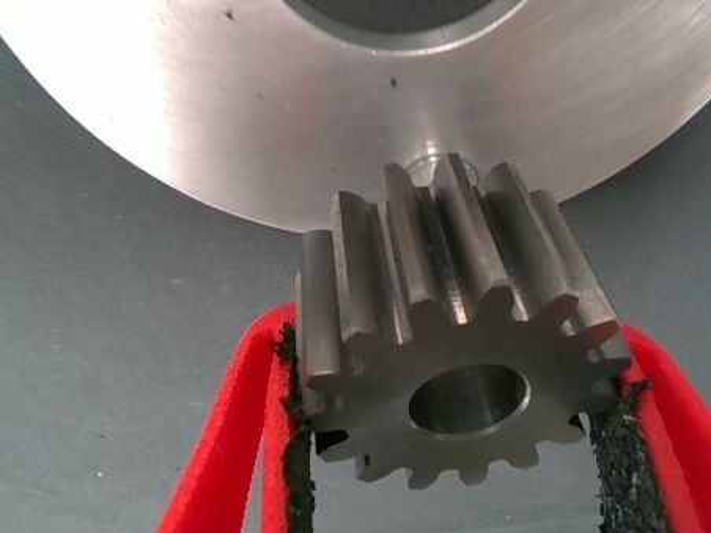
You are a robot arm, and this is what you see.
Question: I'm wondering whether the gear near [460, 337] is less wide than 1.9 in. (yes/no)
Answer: yes

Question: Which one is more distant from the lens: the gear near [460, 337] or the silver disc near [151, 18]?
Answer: silver disc

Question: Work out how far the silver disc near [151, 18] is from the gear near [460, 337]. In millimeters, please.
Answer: 67

